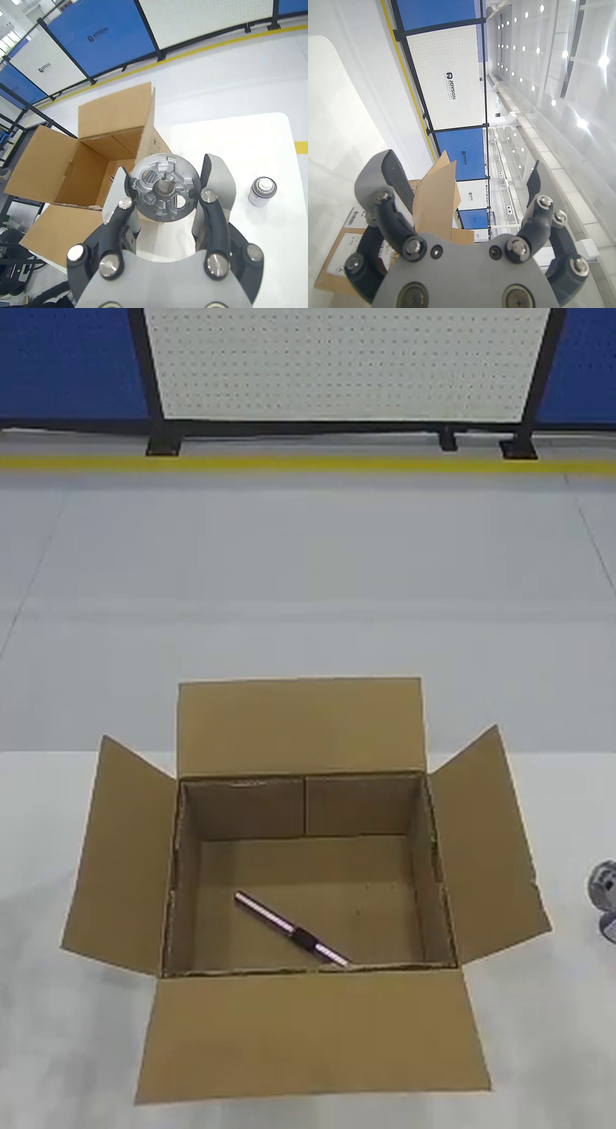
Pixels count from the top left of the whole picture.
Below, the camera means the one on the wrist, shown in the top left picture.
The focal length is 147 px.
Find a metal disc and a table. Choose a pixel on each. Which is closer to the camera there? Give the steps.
Metal disc: at (164, 208), depth: about 12.0 cm
Table: at (254, 145), depth: about 42.2 cm
Comparison: 12.0 < 42.2
Answer: metal disc
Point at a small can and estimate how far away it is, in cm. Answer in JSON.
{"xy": [263, 191], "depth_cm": 28.2}
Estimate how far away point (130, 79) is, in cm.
226.4
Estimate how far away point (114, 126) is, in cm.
43.5
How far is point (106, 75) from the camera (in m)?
2.68
